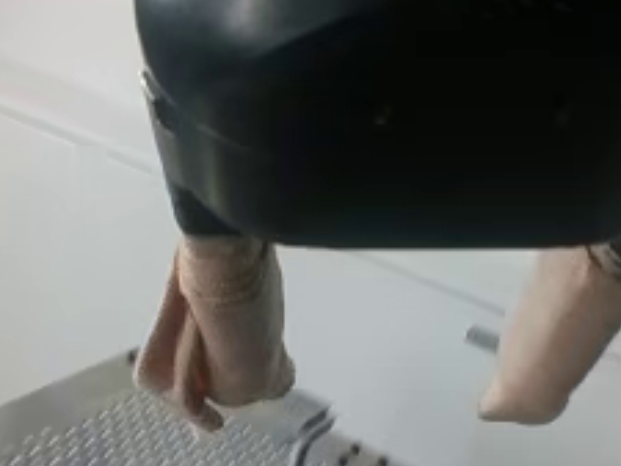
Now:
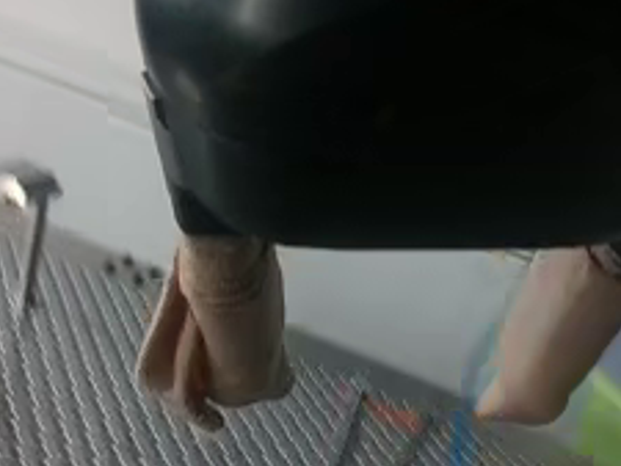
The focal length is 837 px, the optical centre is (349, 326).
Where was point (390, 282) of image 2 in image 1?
[576, 419]
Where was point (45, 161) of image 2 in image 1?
hidden
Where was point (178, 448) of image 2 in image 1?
out of view
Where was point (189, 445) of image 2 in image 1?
out of view
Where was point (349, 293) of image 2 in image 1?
[531, 427]
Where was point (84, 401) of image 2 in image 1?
out of view
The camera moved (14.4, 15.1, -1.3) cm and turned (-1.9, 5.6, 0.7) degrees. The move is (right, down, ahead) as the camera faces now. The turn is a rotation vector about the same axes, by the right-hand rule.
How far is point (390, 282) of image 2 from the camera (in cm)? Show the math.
In image 1: (576, 419)
Lens distortion: small
With the camera's turn undone = (576, 419) rotated by (1.9, -5.6, -0.7) degrees = (491, 387)
Parallax in y = 387 - 282 = 105 px
Pixels from centre = 387 - 326 = 61 px
Depth = (focal length * move down - pixels from centre * move ahead) / parallax = (837 * 15.1 - 61 * (-1.3)) / 105 = (12638.7 - (-79.3)) / 105 = 12718 / 105 = 121.1 cm
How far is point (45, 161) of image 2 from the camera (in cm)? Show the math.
In image 1: hidden, so can't triangulate
Estimated depth ≈ 134.2 cm
